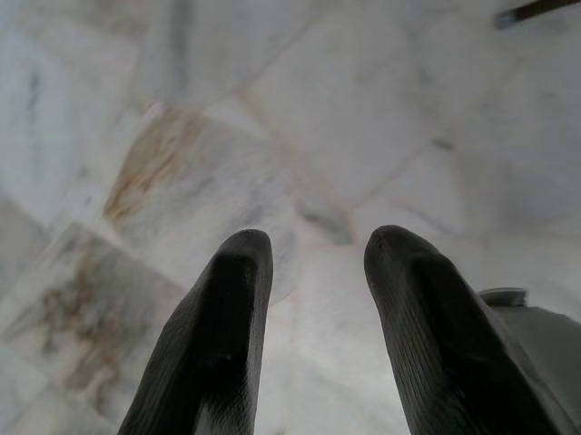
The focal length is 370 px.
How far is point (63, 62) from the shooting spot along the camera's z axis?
2.760 feet

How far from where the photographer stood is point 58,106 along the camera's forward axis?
840 mm

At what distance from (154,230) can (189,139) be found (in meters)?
0.204

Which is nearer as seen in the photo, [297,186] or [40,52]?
[297,186]

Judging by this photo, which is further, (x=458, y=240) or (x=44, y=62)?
(x=44, y=62)

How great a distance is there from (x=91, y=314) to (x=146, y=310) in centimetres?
13.5

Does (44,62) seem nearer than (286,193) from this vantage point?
No

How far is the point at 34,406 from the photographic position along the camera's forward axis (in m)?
0.830

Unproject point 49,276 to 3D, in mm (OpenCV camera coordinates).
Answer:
(-545, 137, 831)

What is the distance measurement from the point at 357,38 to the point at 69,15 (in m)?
0.649

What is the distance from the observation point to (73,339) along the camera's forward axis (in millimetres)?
814

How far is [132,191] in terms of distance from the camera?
2.594 feet

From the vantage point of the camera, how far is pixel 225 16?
0.788m

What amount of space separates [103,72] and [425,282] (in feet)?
3.052

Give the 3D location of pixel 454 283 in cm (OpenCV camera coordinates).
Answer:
(2.9, 1.2, 6.6)

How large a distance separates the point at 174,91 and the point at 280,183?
31.1 cm

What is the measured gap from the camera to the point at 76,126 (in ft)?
2.716

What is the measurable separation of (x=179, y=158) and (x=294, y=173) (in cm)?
24.9

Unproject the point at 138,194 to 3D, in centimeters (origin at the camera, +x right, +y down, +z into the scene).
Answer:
(-32.7, -4.6, 78.7)

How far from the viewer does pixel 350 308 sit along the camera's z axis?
665 mm

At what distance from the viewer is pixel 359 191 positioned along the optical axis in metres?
0.676
